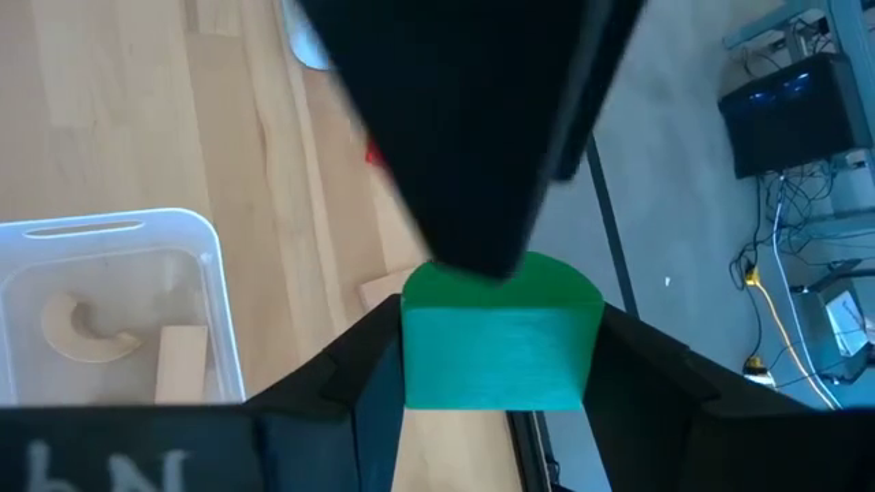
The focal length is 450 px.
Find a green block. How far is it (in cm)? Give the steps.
Location: (499, 336)
Opposite edges: (402, 331), (596, 331)
Apparent span = 596 - 402 = 194 px
Actual span ≈ 3.8 cm
Depth = focal length * actual span / apparent span = 450 * 3.8 / 194 = 8.8 cm
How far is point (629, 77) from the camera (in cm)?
200.5
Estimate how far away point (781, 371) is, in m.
2.19
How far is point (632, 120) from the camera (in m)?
1.97
